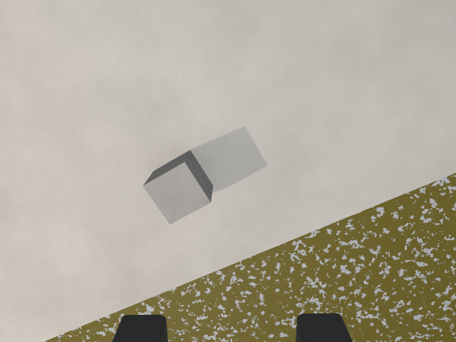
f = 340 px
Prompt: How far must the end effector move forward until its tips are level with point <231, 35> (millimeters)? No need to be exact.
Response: 106 mm

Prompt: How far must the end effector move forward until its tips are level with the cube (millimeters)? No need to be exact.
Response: 81 mm

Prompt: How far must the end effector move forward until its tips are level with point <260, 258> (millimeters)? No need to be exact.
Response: 105 mm

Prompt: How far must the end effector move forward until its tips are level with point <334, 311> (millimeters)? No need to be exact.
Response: 104 mm

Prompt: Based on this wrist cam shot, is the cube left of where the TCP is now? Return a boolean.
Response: true

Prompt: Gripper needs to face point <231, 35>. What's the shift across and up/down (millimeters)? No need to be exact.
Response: 1 mm to the right and 81 mm up

